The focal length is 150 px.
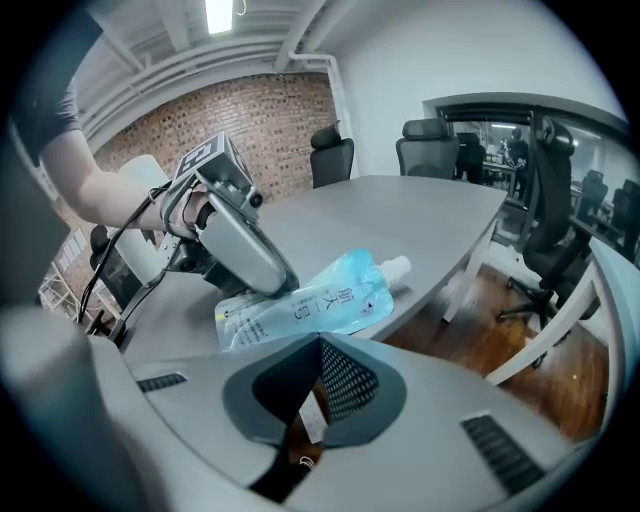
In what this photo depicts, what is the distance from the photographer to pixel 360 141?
5.219 ft

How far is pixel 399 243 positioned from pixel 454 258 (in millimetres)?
75

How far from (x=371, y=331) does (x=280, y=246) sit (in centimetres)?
21.5

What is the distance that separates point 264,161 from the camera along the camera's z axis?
169.3 centimetres

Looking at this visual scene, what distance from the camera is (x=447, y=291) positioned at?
0.88 m

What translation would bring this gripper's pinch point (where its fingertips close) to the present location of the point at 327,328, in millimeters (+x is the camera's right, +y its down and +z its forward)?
(14, 6, 8)

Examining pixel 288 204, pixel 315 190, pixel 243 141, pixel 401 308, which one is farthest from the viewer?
pixel 243 141

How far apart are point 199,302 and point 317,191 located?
0.68 metres

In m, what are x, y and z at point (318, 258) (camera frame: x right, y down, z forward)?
(0.000, 0.005, 0.213)

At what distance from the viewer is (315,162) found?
1141 mm

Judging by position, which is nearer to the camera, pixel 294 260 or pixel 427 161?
pixel 294 260

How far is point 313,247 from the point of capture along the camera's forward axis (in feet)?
0.80

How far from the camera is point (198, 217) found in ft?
0.36

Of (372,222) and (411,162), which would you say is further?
(411,162)

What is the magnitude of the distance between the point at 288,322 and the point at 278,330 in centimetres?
1.1

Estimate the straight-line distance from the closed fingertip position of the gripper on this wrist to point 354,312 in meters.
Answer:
0.04

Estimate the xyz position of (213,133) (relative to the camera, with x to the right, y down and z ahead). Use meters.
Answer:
(-1.254, -1.450, 1.278)

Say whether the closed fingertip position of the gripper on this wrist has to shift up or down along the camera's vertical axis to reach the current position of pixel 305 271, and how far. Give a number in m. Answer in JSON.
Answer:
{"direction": "up", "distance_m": 0.032}

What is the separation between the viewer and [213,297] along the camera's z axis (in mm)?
188

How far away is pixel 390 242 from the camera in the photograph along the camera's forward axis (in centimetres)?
20.4

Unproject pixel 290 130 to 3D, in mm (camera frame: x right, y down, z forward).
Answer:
(-373, -1647, 1639)

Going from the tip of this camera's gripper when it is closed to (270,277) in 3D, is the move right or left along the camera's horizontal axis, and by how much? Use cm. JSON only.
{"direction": "left", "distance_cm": 2.5}

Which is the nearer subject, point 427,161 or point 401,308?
point 401,308

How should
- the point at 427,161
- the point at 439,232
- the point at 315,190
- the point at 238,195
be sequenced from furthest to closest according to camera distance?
the point at 427,161
the point at 315,190
the point at 439,232
the point at 238,195

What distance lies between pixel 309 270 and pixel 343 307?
8.5 cm

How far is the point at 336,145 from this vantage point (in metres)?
0.93

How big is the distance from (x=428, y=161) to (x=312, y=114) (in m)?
1.71
